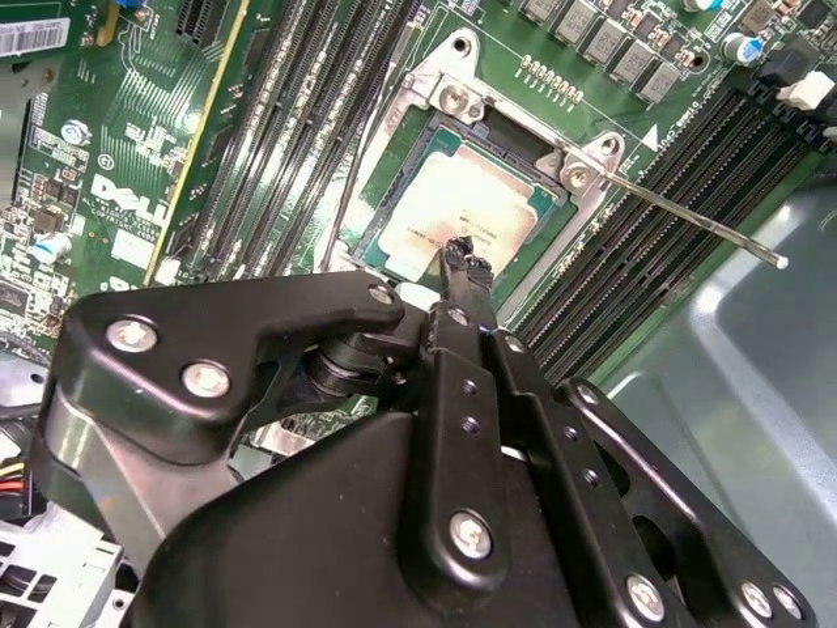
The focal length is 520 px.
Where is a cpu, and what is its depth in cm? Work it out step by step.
Position in the image: (457, 216)
Opposite edges: (405, 192), (511, 259)
Size in pixels = sqrt((511 - 405)^2 + (259 - 192)^2) = 125 px
Physical size ≈ 4.3 cm
Depth = focal length * physical size / size in pixels = 520 * 4.3 / 125 = 17.9 cm
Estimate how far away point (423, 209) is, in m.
0.169
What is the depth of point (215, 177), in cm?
16.5
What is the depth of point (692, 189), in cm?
16.7
